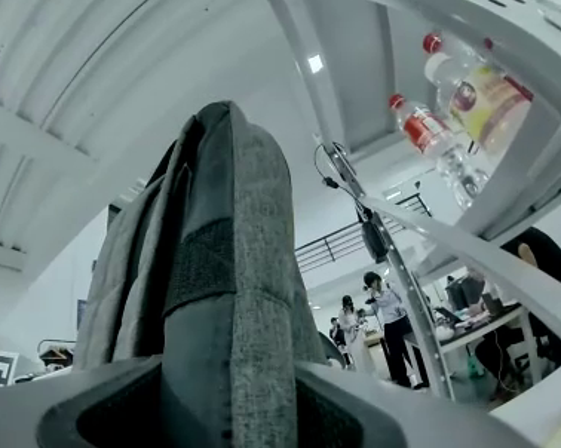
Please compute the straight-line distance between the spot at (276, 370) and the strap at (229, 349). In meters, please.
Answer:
0.019
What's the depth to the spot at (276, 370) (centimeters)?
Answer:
7.1
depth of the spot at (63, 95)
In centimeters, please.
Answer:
88.0
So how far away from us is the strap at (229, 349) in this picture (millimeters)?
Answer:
70
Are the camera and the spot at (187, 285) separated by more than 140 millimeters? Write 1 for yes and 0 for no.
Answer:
0
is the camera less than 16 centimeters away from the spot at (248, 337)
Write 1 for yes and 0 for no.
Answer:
1
